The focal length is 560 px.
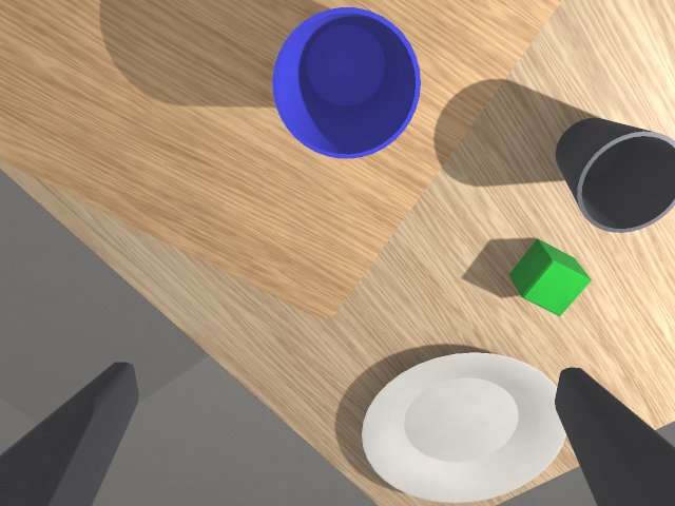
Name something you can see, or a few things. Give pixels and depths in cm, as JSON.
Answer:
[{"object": "plate", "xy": [463, 428], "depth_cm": 56.9}, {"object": "cube", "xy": [548, 277], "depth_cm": 44.3}, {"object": "cup", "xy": [346, 82], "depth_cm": 40.8}]

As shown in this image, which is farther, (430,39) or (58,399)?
(58,399)

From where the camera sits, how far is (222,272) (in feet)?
1.606

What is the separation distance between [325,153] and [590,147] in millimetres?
177

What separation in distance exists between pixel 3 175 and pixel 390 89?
1.355 m

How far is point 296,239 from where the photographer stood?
0.473 meters

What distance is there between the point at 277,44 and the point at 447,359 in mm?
305

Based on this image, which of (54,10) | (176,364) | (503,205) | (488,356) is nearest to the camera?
(54,10)

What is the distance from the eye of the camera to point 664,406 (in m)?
0.558

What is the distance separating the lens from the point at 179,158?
0.440 meters

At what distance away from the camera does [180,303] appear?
19.88 inches

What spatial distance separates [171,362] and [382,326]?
4.330ft

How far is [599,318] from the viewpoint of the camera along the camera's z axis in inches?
20.04

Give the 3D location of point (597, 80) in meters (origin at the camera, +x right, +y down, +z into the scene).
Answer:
(0.191, -0.127, 0.410)

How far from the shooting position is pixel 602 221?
0.387 metres

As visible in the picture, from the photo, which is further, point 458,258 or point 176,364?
point 176,364

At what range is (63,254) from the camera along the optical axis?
1517 mm

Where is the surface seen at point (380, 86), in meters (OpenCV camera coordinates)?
(0.031, -0.121, 0.407)
